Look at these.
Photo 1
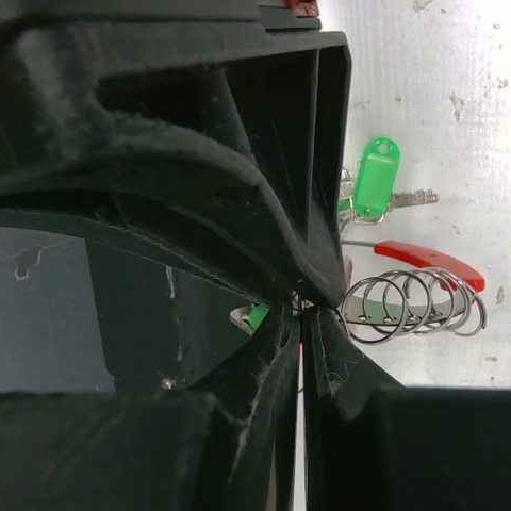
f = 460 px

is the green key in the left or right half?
right
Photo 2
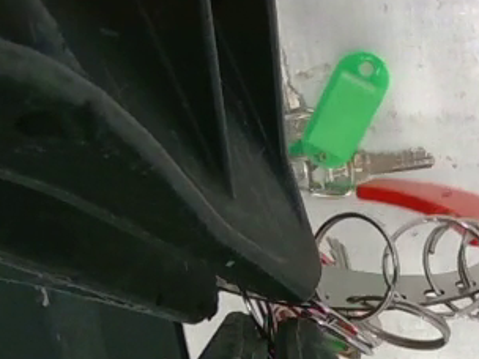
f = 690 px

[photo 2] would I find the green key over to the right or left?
right
